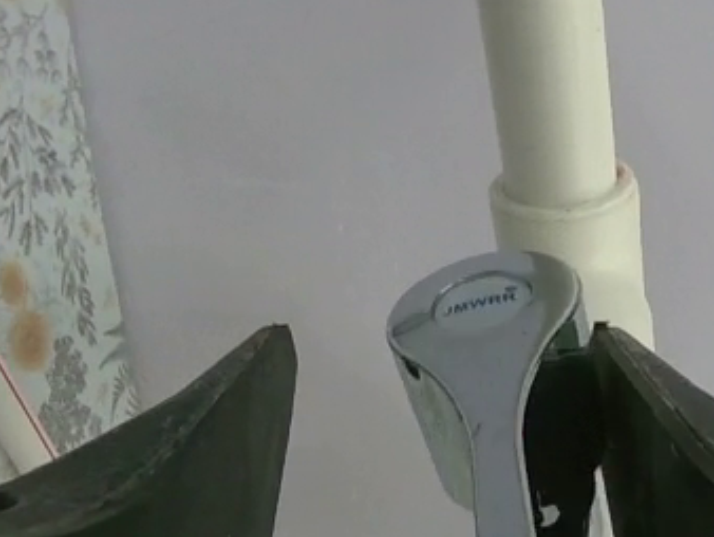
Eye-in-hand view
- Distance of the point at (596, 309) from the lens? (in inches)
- It's roughly 7.1 inches from the lens.
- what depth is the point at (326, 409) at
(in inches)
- About 27.1 inches from the camera.
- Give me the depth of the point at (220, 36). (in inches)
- I'd say 25.4 inches.
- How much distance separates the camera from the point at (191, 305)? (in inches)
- The camera is 27.4 inches from the point at (191, 305).
